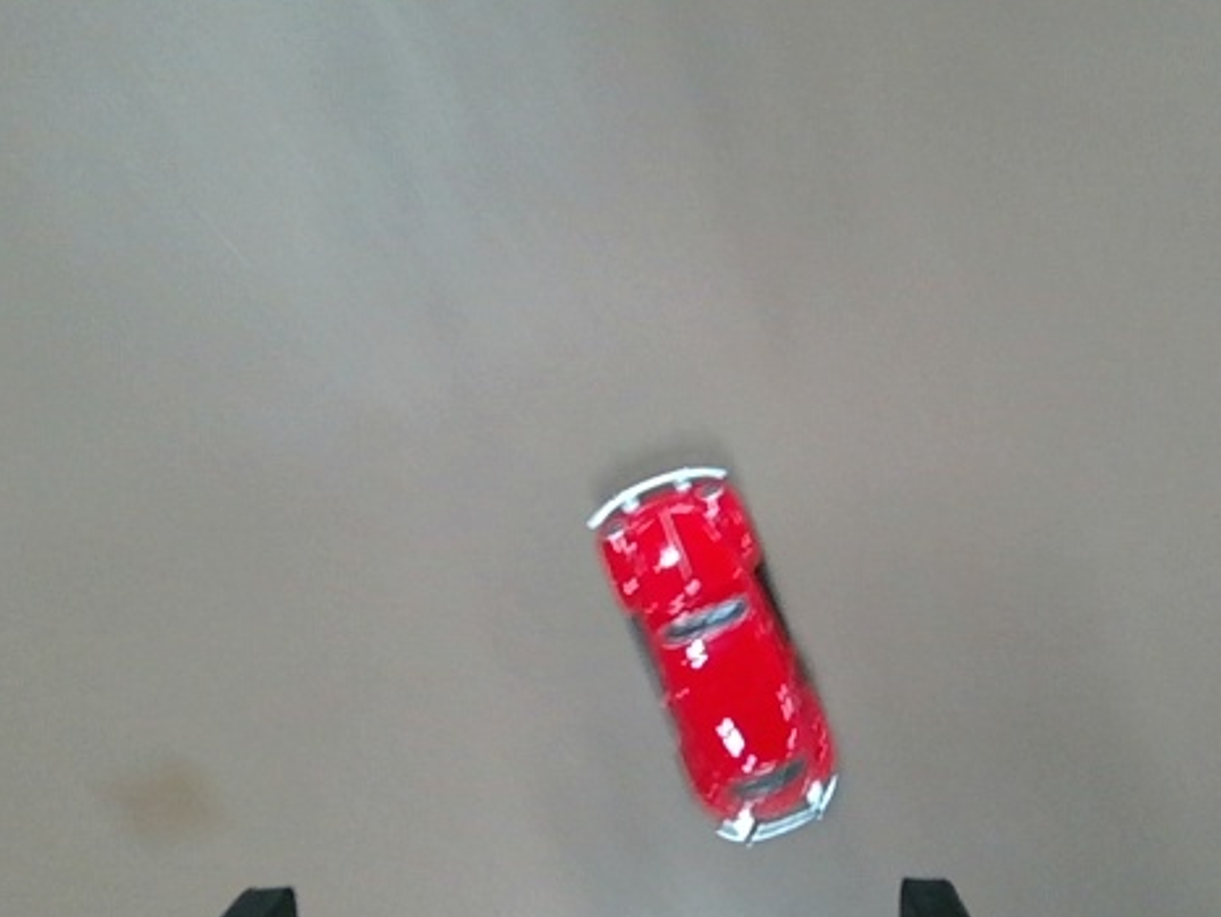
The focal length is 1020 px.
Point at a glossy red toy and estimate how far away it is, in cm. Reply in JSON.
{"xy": [679, 546], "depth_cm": 30.2}
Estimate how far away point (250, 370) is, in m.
0.314
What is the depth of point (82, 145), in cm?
30.7
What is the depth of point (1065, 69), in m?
0.319
